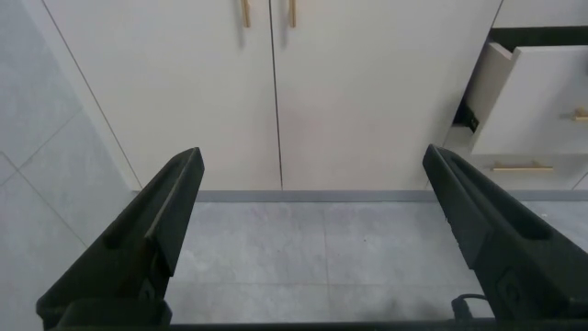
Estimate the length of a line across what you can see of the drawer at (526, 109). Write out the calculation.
True span: about 27.7 cm
Edges: (526, 31), (526, 154)
Apparent span = 154 - 31 = 123 px
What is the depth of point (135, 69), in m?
0.62
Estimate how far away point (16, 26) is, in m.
0.52
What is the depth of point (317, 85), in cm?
65.4
